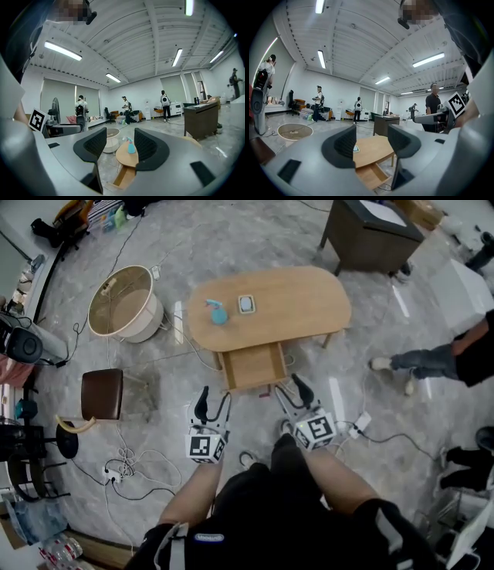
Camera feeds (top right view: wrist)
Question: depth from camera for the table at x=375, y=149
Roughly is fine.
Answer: 2 ft

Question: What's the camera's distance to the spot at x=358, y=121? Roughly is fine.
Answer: 10 ft

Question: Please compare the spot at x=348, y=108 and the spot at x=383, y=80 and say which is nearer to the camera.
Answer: the spot at x=383, y=80

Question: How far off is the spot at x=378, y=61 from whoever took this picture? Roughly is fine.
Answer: 7 ft

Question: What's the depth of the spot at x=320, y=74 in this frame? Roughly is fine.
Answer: 9 ft

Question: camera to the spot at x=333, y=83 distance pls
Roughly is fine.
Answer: 11 ft

